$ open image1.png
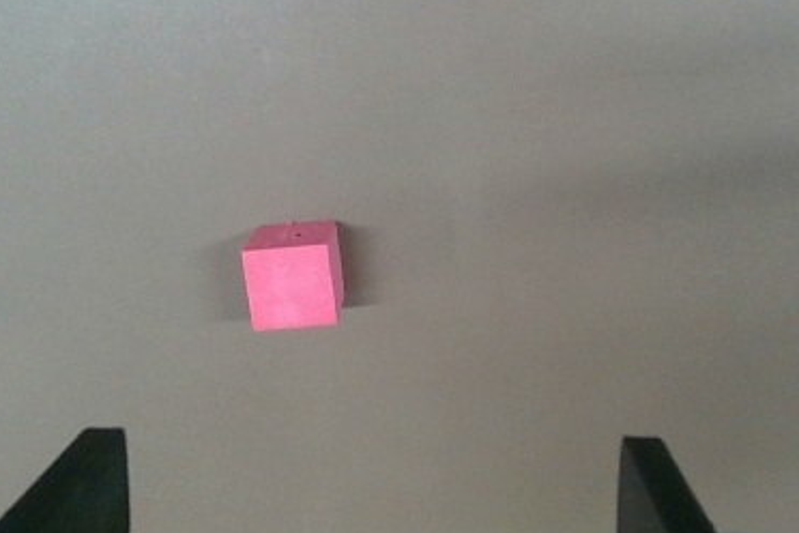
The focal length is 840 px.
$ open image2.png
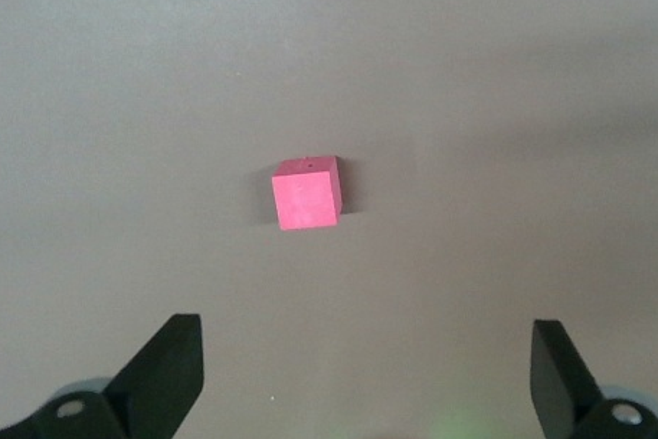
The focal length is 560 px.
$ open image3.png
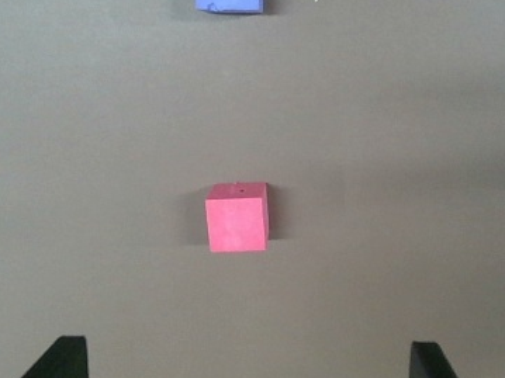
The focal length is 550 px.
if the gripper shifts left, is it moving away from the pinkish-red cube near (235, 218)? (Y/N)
N
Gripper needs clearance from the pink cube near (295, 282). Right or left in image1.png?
right
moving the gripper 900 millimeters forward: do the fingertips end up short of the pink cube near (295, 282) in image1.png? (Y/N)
N
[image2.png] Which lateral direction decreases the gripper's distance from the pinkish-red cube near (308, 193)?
left
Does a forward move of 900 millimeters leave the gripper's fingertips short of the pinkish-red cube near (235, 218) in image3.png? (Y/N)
N
